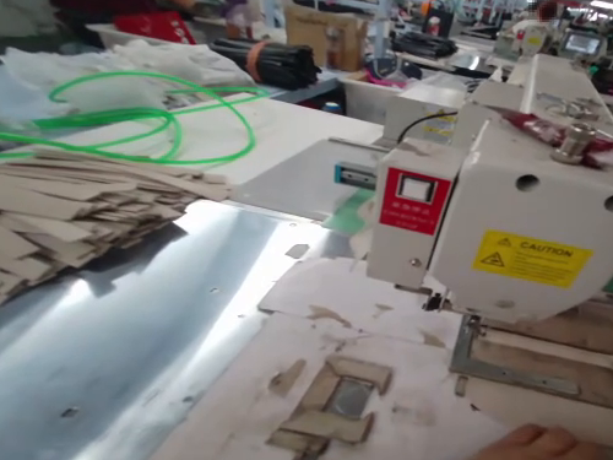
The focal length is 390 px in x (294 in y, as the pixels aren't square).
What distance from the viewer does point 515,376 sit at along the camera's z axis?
0.303 meters

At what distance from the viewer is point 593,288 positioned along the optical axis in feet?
0.639

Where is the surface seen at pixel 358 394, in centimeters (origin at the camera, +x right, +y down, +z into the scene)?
(4.2, 17.6, 31.9)

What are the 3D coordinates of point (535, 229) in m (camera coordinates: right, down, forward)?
(0.122, 0.000, 0.188)

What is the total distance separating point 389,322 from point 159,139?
0.618 m

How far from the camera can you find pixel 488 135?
0.229 meters

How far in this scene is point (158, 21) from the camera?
7.391 feet

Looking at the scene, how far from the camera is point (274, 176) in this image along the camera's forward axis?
70.0 cm

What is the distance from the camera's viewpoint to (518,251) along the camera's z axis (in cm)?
20.3

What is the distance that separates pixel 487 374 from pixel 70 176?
1.850ft

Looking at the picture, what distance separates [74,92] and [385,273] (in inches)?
35.10

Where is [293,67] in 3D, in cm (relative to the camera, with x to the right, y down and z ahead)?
(-2.9, -71.3, 138.4)

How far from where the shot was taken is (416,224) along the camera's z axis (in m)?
0.232

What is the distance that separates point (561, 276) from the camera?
20.0 centimetres

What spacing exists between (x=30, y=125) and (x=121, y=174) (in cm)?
29.4

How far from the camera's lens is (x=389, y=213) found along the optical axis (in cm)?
23.4
